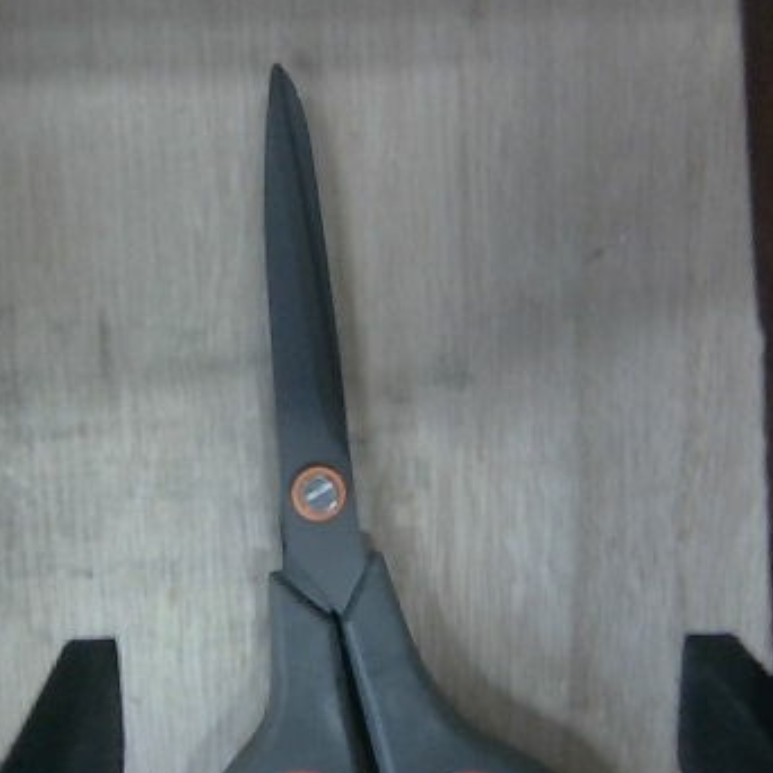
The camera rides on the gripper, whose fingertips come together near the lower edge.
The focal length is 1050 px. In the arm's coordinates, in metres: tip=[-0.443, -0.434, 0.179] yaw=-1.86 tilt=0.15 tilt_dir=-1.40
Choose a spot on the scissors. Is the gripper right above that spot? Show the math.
Scissors: at (358, 731)
Going straight down, the gripper lands at: (349, 659)
Gap right in the image ≈ 0.002 m
Gap up in the image ≈ -0.015 m
Image right, in the arm's axes = (cos(yaw), sin(yaw)) = (cos(-1.86), sin(-1.86)) = (-0.285, -0.958)
Image up, in the arm's axes = (-sin(yaw), cos(yaw)) = (0.958, -0.285)
Move = gap right * image right + gap up * image up = 0.002 * (-0.285, -0.958) + (-0.015) * (0.958, -0.285) = (-0.015, 0.002) m
Target = tip + move = (-0.443, -0.434) + (-0.015, 0.002) = (-0.458, -0.432) m
Distance to move = sqrt((-0.015)^2 + 0.002^2) = 0.015 m
Lined up (within 0.02 m)? 0.015 < 0.02, so yes
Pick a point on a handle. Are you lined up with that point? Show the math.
Handle: at (432, 753)
Going straight down, the gripper lands at: (349, 659)
Gap right in the image ≈ 0.016 m
Gap up in the image ≈ -0.019 m
Image right, in the arm's axes = (cos(yaw), sin(yaw)) = (cos(-1.86), sin(-1.86)) = (-0.285, -0.958)
Image up, in the arm's axes = (-sin(yaw), cos(yaw)) = (0.958, -0.285)
Move = gap right * image right + gap up * image up = 0.016 * (-0.285, -0.958) + (-0.019) * (0.958, -0.285) = (-0.023, -0.010) m
Target = tip + move = (-0.443, -0.434) + (-0.023, -0.010) = (-0.466, -0.444) m
Distance to move = sqrt((-0.023)^2 + (-0.010)^2) = 0.025 m
Lined up (within 0.02 m)? 0.025 >= 0.02, so no
